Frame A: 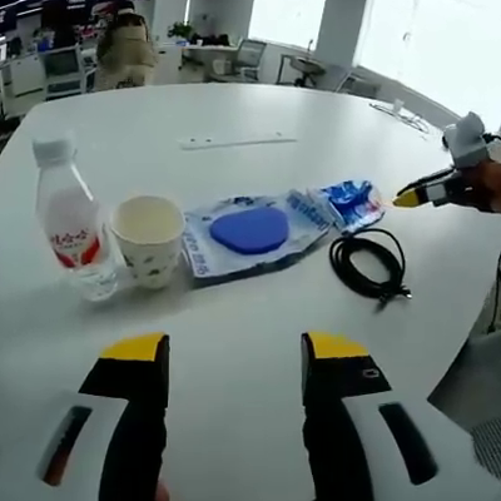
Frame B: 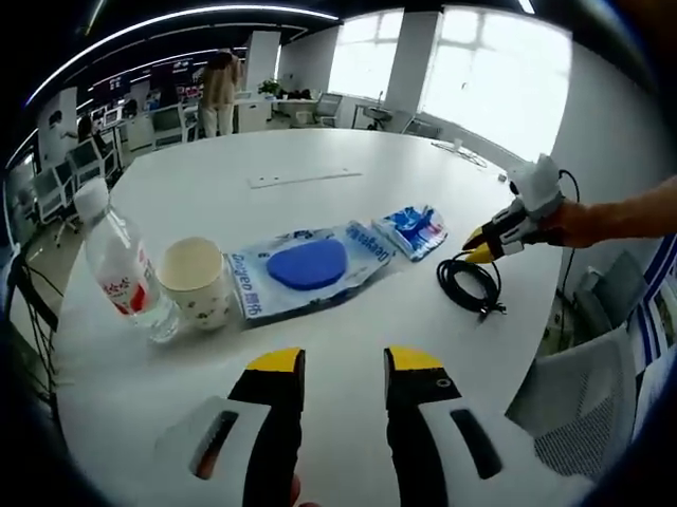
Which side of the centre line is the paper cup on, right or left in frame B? left
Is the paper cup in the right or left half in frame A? left
